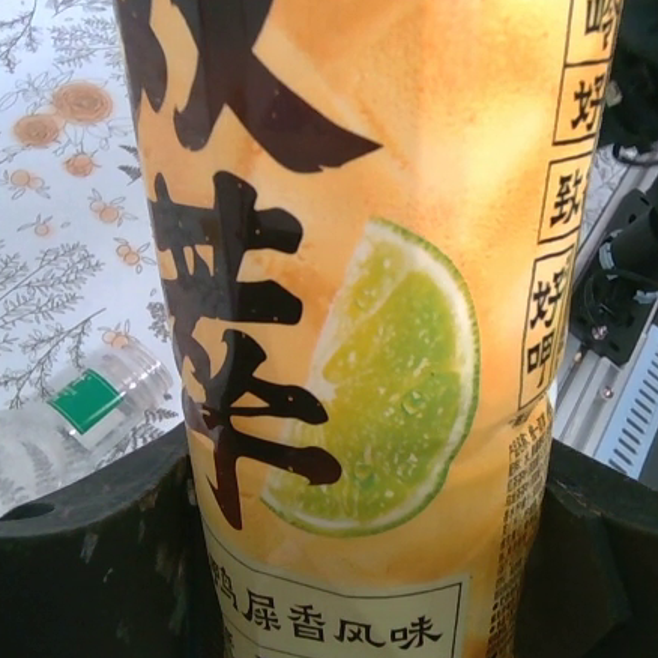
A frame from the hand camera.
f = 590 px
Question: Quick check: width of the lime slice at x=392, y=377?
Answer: 1.9 centimeters

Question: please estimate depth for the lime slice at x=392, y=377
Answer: 6.2 centimeters

